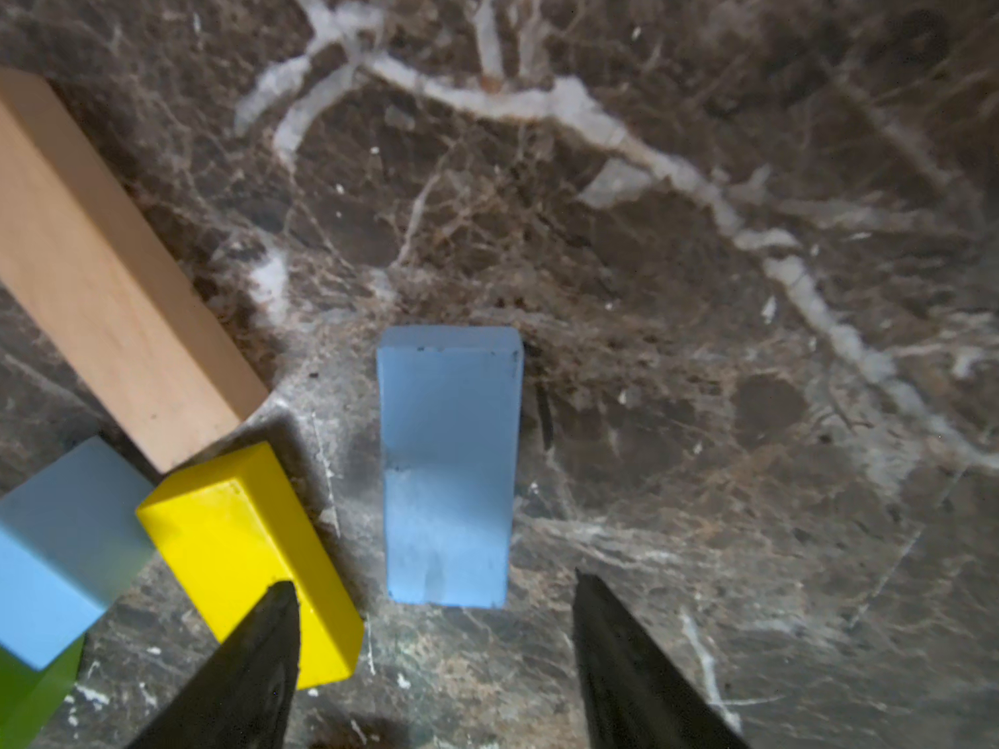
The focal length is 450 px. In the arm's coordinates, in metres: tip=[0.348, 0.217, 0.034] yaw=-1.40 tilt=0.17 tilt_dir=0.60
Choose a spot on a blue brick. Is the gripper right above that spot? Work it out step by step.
Blue brick: pixel (449, 463)
Where the gripper would land: (440, 575)
Offset right in the picture ~ 0.002 m
Offset up in the picture ~ 0.028 m
Picture right, in the arm's axes = (cos(yaw), sin(yaw)) = (cos(-1.40), sin(-1.40)) = (0.170, -0.985)
Picture up, in the arm's axes = (-sin(yaw), cos(yaw)) = (0.985, 0.170)
Move = offset right * picture right + offset up * picture up = 0.002 * (0.170, -0.985) + 0.028 * (0.985, 0.170) = (0.028, 0.003) m
Goal = tip + move = (0.348, 0.217) + (0.028, 0.003) = (0.376, 0.220) m
Length of the move = sqrt(0.028**2 + 0.003**2) = 0.028 m
Lined up (within 0.02 m)? 0.028 >= 0.02, so no
